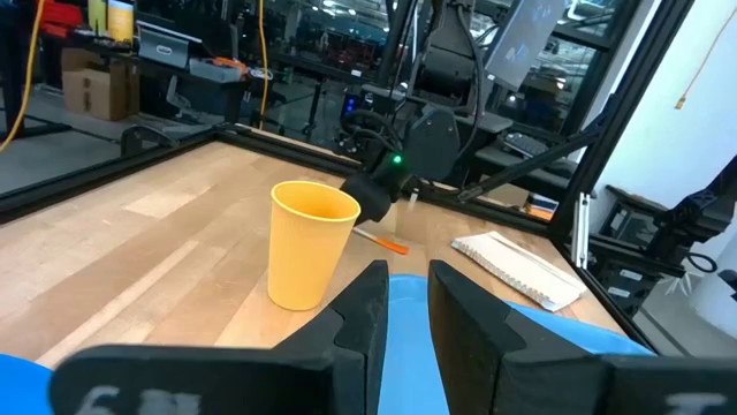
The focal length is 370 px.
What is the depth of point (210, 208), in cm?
53.0
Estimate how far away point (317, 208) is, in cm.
37.5
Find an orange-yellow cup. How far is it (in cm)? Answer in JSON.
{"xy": [305, 269], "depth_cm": 34.9}
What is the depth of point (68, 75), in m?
3.175
